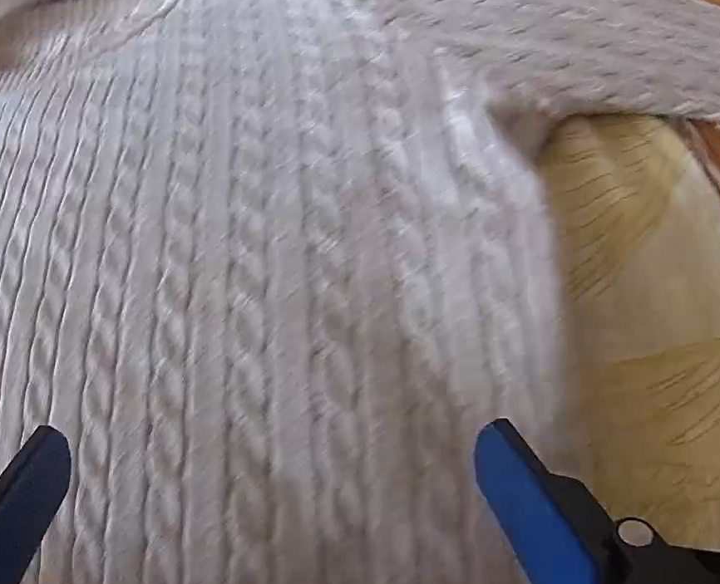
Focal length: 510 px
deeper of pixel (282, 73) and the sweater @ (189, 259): Pixel (282, 73)
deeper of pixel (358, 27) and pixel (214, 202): Pixel (358, 27)
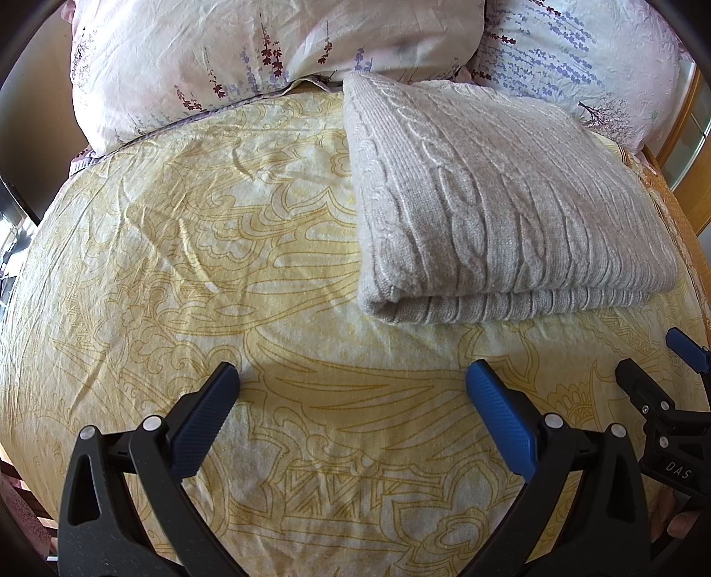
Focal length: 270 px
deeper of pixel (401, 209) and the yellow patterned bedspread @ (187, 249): The yellow patterned bedspread @ (187, 249)
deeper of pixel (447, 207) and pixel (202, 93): Pixel (202, 93)
